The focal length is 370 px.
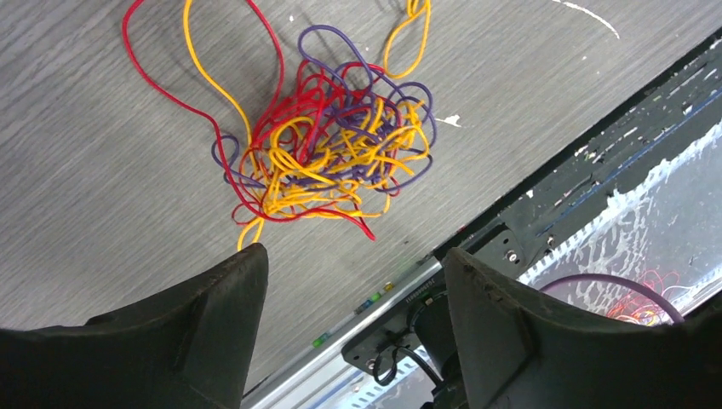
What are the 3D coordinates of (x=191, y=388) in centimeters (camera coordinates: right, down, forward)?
(-3.7, 4.0, 8.1)

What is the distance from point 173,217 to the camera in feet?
0.73

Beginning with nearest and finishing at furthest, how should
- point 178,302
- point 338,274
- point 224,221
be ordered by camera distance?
point 178,302 < point 224,221 < point 338,274

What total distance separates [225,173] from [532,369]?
19.1 cm

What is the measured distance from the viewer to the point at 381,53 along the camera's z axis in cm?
21.5

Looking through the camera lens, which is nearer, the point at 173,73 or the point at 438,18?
the point at 173,73

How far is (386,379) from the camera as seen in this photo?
1.303 feet

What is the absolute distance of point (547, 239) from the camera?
374mm

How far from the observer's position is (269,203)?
0.20 metres

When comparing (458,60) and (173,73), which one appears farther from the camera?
(458,60)

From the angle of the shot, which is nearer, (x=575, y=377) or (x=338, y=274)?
(x=575, y=377)

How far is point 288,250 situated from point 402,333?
16.5 cm

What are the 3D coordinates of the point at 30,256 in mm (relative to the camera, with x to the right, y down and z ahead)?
(-187, 28, 206)

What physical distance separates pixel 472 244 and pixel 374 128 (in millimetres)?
191

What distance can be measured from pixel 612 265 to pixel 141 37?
1.753ft

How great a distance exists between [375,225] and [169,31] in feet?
0.59

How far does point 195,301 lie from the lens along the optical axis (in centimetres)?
8.6

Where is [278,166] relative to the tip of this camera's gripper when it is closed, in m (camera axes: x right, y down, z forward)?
(-0.039, -0.038, 0.038)

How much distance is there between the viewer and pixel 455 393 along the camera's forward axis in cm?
26.5

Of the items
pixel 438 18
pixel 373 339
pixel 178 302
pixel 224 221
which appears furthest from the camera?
pixel 373 339

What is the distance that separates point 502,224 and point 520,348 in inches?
11.14

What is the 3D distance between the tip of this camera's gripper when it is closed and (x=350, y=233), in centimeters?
13.3

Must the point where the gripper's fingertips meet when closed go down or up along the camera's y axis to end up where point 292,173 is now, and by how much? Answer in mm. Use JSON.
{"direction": "up", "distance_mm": 35}

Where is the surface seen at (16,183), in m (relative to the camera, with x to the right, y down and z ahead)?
(-0.174, -0.012, 0.184)

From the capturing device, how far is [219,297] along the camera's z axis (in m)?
0.10

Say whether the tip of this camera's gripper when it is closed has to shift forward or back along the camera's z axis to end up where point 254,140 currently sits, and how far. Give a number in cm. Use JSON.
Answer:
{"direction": "forward", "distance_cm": 6.2}

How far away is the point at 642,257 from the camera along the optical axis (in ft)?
1.57
